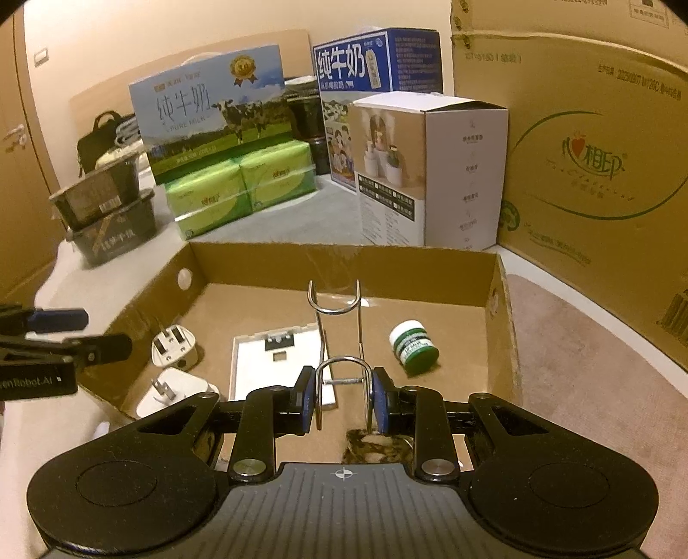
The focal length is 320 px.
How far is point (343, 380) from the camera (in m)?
0.244
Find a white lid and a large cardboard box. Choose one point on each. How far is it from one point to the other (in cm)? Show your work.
White lid: at (407, 325), depth ≈ 25.4 cm
Large cardboard box: at (596, 206), depth ≈ 24.0 cm
Gap across the image ≈ 23.2 cm
Depth gap = 25.4 - 24.0 = 1.4 cm
Total distance = √(gap across the image² + depth gap²) = √(23.2² + 1.4²) = 23.2 cm
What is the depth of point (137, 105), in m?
0.379
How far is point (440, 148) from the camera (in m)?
0.265
